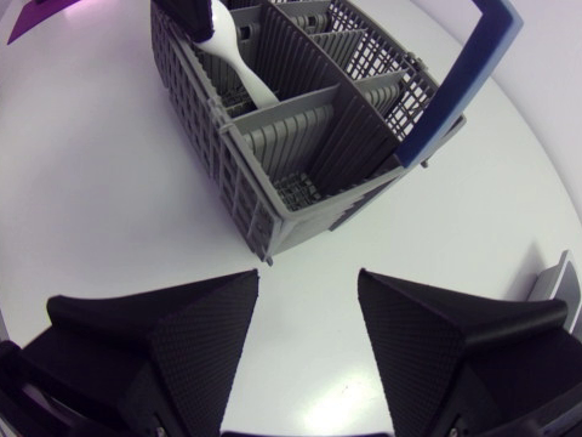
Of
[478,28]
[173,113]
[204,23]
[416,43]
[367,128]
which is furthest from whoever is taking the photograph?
[416,43]

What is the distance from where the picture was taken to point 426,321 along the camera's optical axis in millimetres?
60

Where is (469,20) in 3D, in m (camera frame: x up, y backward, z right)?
(0.440, -0.396, 0.391)

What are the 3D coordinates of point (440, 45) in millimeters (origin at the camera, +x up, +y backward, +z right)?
(344, -410, 294)

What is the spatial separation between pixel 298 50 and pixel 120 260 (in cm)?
20.7

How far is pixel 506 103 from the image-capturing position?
40.2 cm

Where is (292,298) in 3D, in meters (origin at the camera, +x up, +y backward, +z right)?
(-0.063, -0.212, 0.001)

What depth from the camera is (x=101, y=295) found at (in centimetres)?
17.9

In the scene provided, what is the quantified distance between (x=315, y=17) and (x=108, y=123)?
0.226m

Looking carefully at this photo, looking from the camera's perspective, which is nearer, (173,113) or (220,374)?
(220,374)

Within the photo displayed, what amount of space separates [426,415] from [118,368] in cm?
7.3

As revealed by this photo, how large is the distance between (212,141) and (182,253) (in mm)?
105

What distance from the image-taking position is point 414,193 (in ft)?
0.879

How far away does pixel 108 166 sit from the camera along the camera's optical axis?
0.699 ft

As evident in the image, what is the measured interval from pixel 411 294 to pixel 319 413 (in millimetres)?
176

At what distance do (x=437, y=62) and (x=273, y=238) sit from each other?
1.501 ft

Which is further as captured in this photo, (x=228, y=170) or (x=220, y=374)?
(x=228, y=170)

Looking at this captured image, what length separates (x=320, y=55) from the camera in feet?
0.476

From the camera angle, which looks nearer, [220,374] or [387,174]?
[220,374]

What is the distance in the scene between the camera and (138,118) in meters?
0.234

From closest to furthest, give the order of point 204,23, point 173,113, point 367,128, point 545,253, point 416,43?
point 204,23, point 367,128, point 173,113, point 545,253, point 416,43

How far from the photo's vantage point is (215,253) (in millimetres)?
211

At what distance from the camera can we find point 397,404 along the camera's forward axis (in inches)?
2.81
